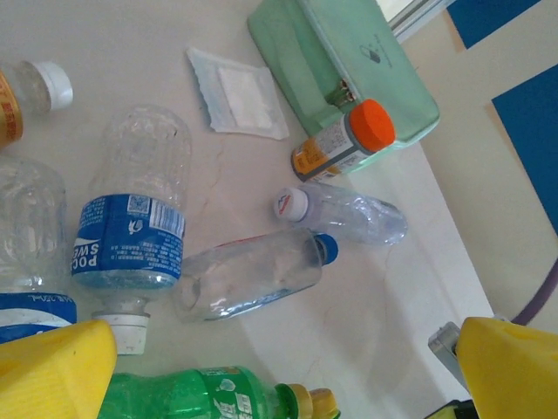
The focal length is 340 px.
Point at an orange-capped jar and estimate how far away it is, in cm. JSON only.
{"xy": [364, 131], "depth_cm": 33.0}
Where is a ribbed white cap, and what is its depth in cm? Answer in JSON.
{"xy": [57, 80], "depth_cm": 21.9}
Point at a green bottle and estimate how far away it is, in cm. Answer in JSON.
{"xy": [229, 392], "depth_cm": 20.1}
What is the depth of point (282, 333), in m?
0.309
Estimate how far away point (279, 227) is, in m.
0.353
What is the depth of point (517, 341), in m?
0.074
